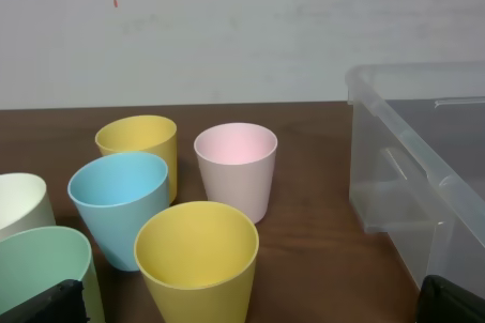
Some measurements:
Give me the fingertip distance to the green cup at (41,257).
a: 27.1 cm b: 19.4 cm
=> b
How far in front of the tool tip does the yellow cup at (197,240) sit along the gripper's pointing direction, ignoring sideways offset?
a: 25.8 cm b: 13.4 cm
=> b
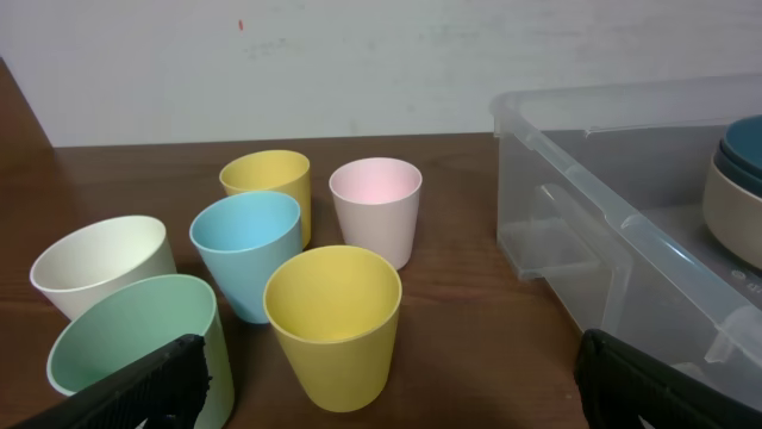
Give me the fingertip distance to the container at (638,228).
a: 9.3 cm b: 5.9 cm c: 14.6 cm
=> c
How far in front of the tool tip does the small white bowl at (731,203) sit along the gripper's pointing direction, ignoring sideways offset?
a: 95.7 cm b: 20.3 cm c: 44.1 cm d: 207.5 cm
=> b
